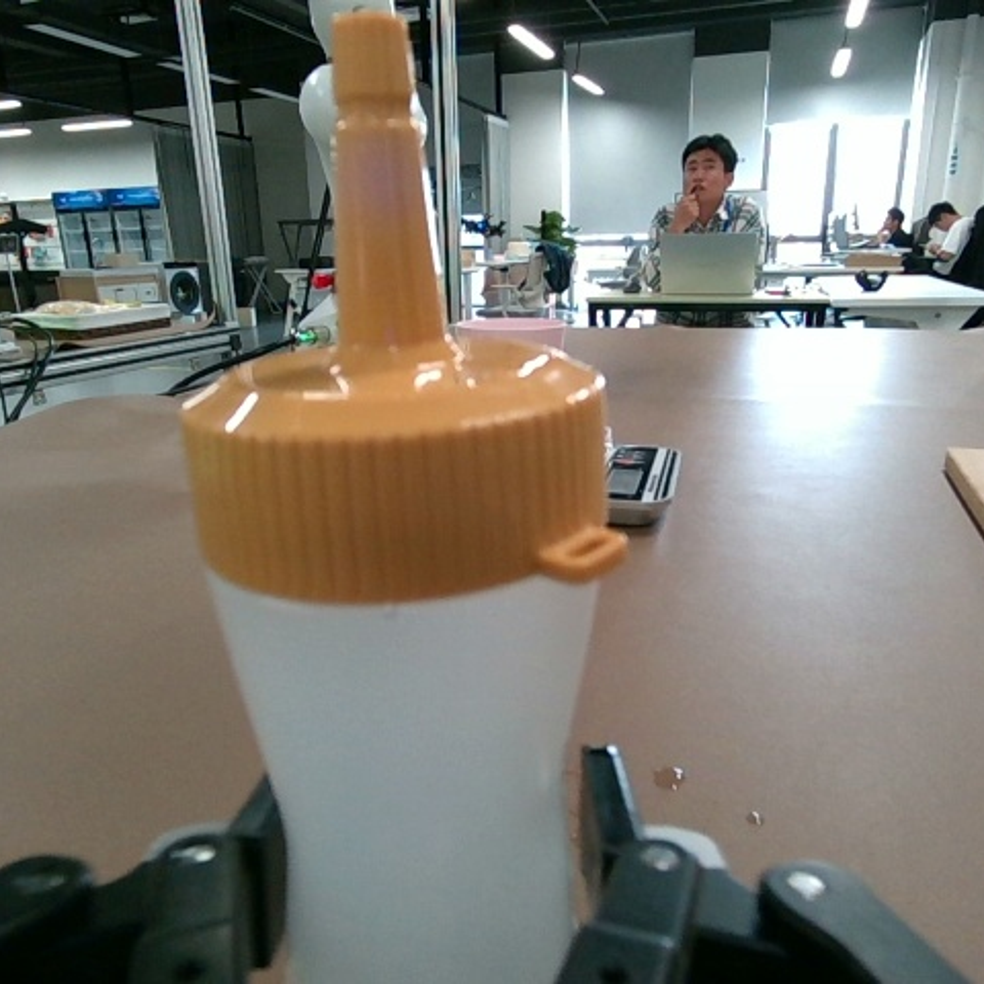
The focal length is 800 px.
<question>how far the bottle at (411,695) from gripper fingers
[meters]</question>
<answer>0.083 meters</answer>
